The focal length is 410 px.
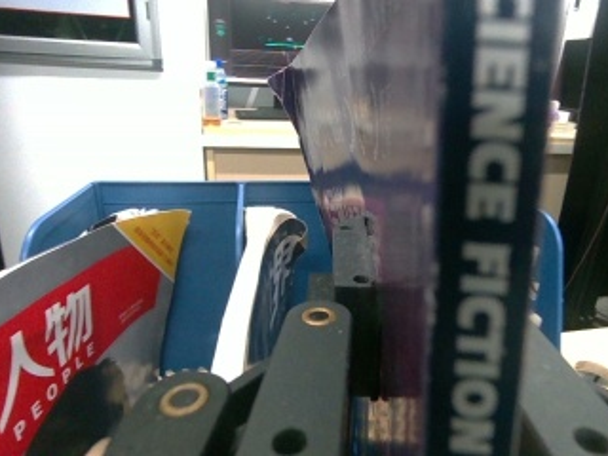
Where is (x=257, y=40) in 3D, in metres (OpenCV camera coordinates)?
(-0.185, -0.761, 1.685)

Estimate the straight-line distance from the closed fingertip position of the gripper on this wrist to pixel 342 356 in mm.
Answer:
50

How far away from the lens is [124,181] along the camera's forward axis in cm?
24.5

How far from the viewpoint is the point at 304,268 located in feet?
0.916

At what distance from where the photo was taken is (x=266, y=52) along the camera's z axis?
1.701 m

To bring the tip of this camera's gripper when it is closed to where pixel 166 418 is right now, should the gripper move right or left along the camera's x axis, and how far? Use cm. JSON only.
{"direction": "left", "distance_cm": 3.9}

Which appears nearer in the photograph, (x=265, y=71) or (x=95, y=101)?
(x=95, y=101)

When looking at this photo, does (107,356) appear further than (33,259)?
Yes

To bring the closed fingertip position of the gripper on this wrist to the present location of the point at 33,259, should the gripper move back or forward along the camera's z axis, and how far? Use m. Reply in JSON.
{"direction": "forward", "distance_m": 0.045}

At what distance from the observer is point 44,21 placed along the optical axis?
1.230 m

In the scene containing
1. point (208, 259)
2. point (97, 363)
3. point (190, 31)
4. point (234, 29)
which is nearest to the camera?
point (97, 363)

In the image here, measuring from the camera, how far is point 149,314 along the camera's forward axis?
0.252 meters

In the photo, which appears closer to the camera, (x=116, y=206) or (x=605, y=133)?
(x=116, y=206)

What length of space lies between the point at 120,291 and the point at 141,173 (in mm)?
1249

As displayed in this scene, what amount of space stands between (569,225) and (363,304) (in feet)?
5.401

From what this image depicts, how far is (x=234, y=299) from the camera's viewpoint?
14.6cm

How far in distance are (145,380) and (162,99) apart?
1202 mm

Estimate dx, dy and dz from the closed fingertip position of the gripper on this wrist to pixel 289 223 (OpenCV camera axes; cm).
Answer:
(-2.8, -0.9, 12.6)

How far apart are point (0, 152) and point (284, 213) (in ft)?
4.521

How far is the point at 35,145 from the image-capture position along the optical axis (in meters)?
1.294

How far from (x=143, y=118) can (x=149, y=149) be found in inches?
3.72

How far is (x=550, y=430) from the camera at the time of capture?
4.9cm

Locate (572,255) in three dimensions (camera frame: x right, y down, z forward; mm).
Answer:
(993, 102, 1434)

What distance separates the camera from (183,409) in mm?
59

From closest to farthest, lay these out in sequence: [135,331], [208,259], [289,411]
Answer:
[289,411], [135,331], [208,259]

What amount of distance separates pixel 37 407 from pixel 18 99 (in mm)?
1373

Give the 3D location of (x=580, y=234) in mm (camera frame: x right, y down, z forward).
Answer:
(1002, 24, 1405)
